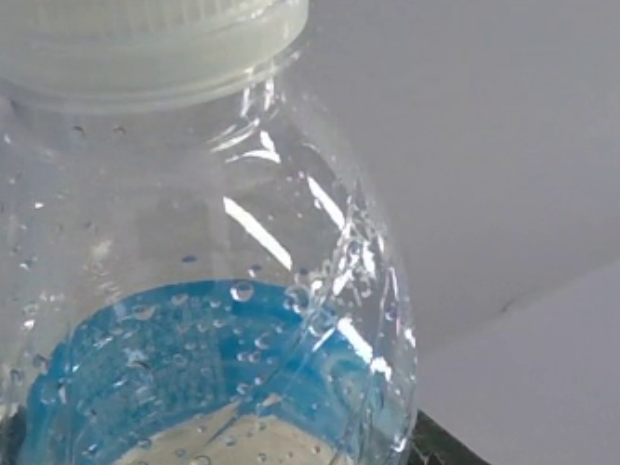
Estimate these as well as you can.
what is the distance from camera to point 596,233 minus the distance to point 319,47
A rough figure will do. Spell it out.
Thirty-nine centimetres.
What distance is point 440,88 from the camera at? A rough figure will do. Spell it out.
Sixty centimetres.
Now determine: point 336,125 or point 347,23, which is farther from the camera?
Point 336,125.
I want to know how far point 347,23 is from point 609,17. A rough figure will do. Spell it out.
Twenty centimetres.
